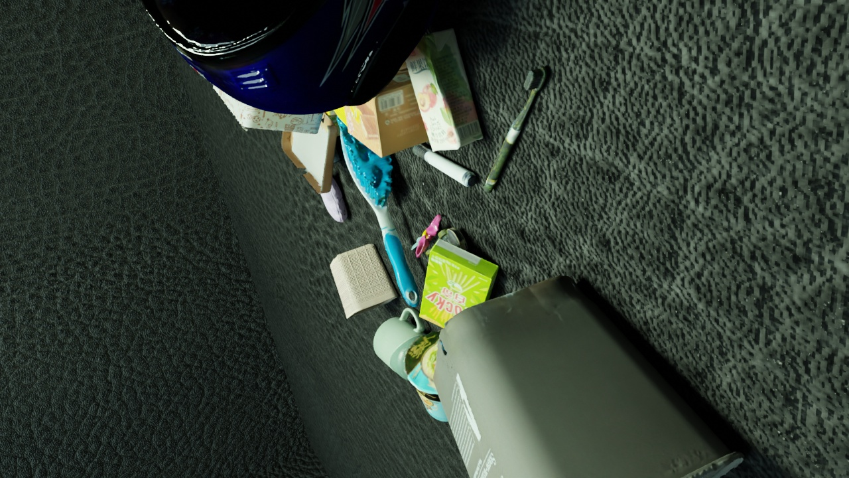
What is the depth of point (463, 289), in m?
0.790
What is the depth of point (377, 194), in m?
0.895
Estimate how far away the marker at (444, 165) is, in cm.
75.3
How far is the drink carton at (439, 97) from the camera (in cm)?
65.9
